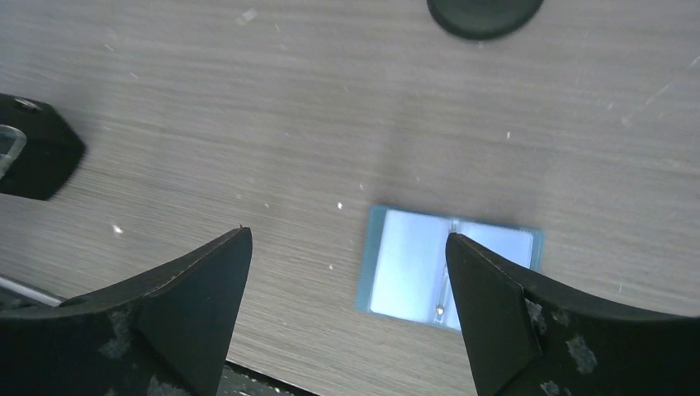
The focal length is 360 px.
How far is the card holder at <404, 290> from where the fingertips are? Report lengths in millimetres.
The gap between the jaw tips and the card holder at <404, 290> is about 194 millimetres.
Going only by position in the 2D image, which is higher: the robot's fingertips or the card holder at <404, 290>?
The robot's fingertips are higher in the 2D image.
